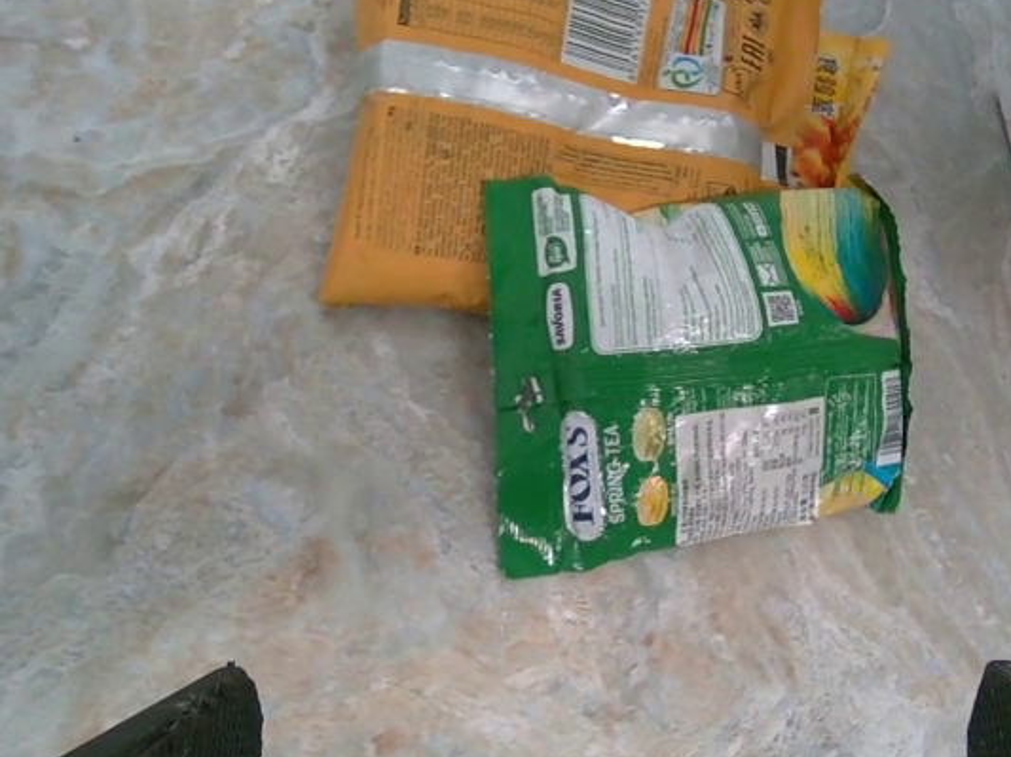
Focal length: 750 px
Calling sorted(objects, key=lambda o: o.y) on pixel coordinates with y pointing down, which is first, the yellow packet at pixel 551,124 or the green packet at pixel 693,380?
the yellow packet

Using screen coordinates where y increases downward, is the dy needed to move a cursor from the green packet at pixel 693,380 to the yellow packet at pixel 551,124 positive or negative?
negative

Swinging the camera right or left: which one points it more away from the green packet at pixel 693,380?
left

